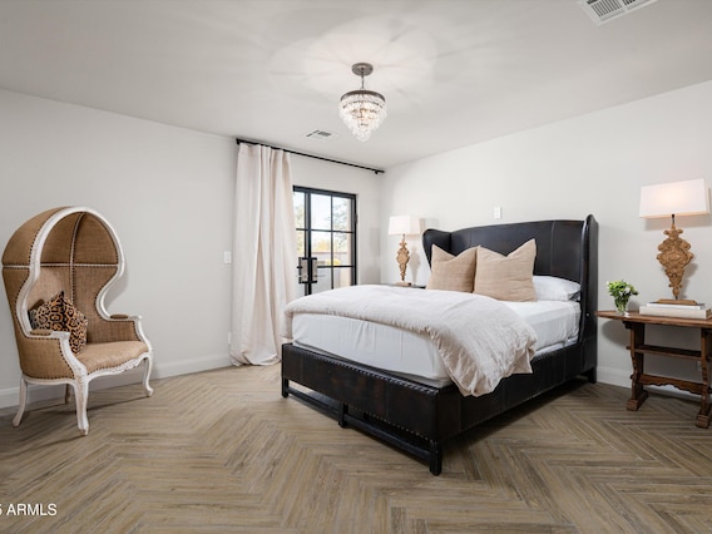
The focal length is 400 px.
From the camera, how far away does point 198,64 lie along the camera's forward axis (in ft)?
8.90

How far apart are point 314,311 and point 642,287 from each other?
9.01 ft

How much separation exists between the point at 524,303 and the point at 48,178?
3.97m

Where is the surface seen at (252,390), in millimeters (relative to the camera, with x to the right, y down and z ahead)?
(-894, 1070, 3462)

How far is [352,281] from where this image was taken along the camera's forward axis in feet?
18.0

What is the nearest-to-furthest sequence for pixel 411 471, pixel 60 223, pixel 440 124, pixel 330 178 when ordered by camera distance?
pixel 411 471, pixel 60 223, pixel 440 124, pixel 330 178

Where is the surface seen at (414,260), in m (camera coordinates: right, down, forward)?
(0.77, -0.09, 5.22)

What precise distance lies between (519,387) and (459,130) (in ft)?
8.64

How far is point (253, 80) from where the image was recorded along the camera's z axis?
2950mm

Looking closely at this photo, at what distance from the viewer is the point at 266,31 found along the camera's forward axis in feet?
7.63

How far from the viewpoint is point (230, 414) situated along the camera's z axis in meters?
2.93

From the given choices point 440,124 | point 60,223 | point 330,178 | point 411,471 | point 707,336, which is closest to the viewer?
point 411,471

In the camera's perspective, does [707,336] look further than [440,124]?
No

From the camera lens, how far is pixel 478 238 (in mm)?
4283

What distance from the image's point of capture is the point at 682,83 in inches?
116

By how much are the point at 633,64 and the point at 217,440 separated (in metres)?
3.72

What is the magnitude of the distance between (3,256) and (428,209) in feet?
13.4

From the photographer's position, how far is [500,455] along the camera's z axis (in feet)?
7.31

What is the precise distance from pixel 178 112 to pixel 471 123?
2.71 m

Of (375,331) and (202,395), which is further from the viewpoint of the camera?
(202,395)

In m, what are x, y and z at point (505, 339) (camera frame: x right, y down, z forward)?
(0.86, 0.41, 2.24)

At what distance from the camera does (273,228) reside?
14.9 feet

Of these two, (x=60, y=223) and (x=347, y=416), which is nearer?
(x=347, y=416)
